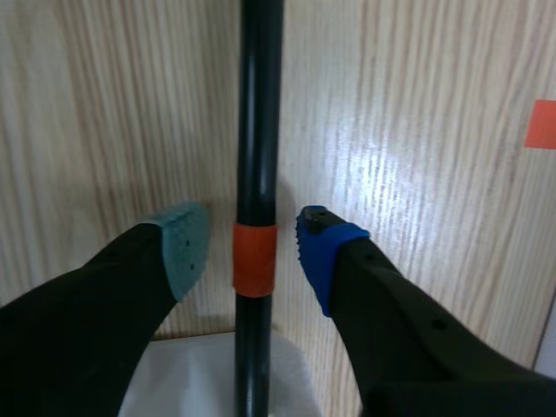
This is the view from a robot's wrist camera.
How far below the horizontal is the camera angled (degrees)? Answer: 68°
